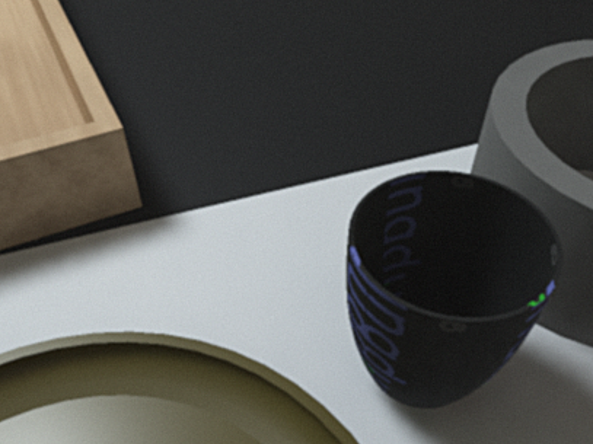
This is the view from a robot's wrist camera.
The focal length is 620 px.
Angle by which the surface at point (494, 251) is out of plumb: 5°
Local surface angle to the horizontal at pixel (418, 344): 88°
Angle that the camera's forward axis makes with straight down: 46°
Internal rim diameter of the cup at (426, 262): 1.8 in
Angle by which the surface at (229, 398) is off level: 21°
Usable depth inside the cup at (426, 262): 1.8 in
